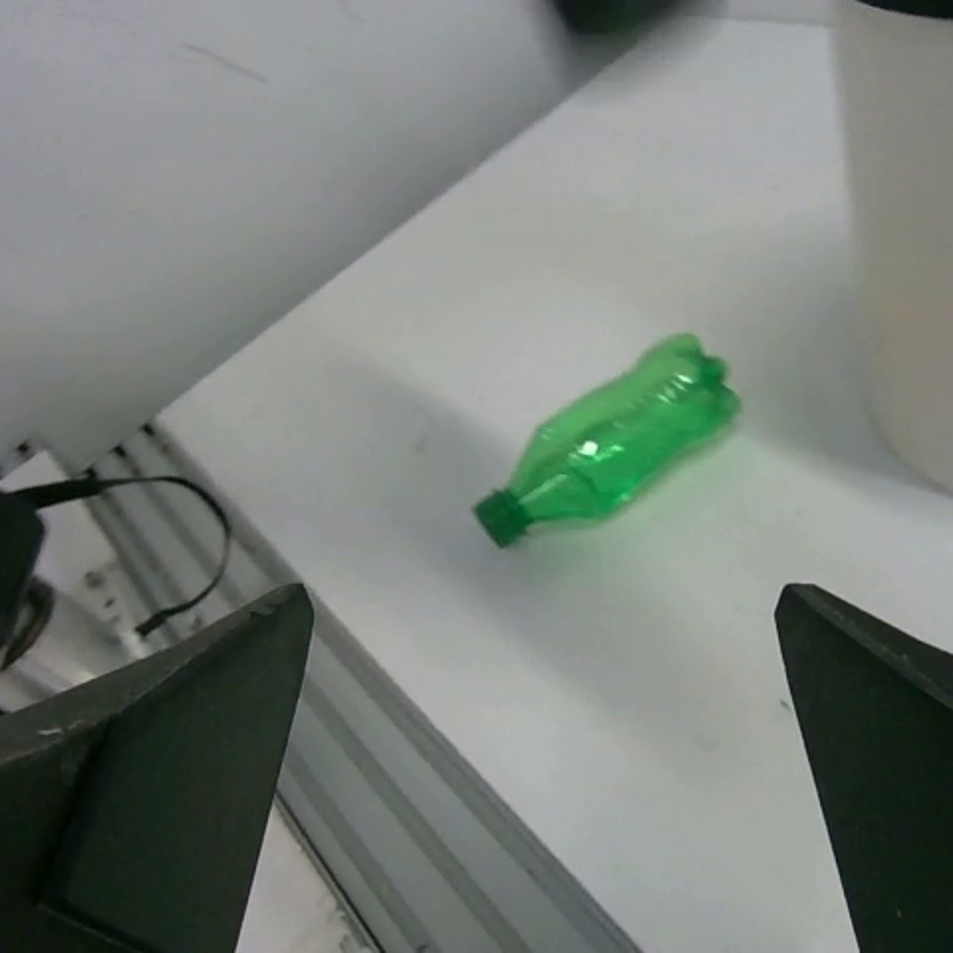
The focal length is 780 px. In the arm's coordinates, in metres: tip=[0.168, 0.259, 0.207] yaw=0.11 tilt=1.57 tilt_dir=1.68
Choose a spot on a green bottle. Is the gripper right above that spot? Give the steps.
Green bottle: at (588, 461)
Where the gripper would land: (725, 894)
Gap right in the image ~ -0.034 m
Gap up in the image ~ 0.209 m
Image right, in the arm's axes = (cos(yaw), sin(yaw)) = (cos(0.11), sin(0.11)) = (0.994, 0.110)
Image up, in the arm's axes = (-sin(yaw), cos(yaw)) = (-0.110, 0.994)
Move = gap right * image right + gap up * image up = -0.034 * (0.994, 0.110) + 0.209 * (-0.110, 0.994) = (-0.057, 0.204) m
Target = tip + move = (0.168, 0.259) + (-0.057, 0.204) = (0.111, 0.463) m
Length of the move = sqrt((-0.057)**2 + 0.204**2) = 0.212 m
Lined up (within 0.02 m)? 0.212 >= 0.02, so no
